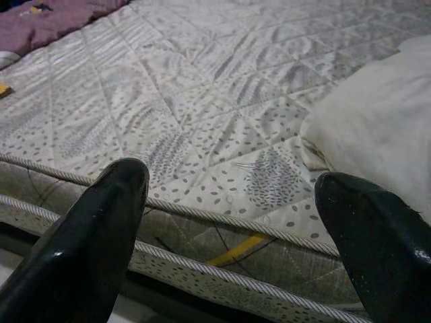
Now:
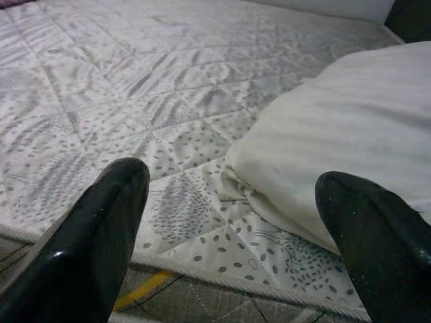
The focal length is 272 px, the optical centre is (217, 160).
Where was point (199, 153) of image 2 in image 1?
[286, 128]
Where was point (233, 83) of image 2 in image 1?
[316, 57]
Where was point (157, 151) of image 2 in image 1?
[245, 128]
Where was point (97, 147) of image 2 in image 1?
[191, 127]
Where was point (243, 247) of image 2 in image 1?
hidden
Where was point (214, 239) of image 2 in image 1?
[305, 207]
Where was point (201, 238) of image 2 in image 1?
[292, 206]
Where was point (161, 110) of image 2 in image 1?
[245, 89]
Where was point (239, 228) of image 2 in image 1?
hidden
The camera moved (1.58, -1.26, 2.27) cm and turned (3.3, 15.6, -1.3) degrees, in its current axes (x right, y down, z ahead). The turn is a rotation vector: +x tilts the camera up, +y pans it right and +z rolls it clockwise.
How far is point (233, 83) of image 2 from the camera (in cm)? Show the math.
In image 1: (316, 57)
Lens distortion: small
Without the rotation = (316, 57) rotated by (-3.3, -15.6, 1.3) degrees = (239, 81)
Shift in x = 239 − 233 = 6 px, too small to triangulate
Depth ≈ 57.8 cm
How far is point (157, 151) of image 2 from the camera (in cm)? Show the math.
In image 1: (245, 128)
Lens distortion: small
Without the rotation = (245, 128) rotated by (-3.3, -15.6, 1.3) degrees = (171, 143)
Shift in x = 171 − 157 = 14 px
Pixels from centre = 171 − 217 = -46 px
Depth = (focal length × move right − pixels from centre × move ahead) / shift = (272 × 1.58 − (-46) × 2.27) / 14 = (429.76 − (-104.42)) / 14 = 534.18 / 14 = 38.2 cm
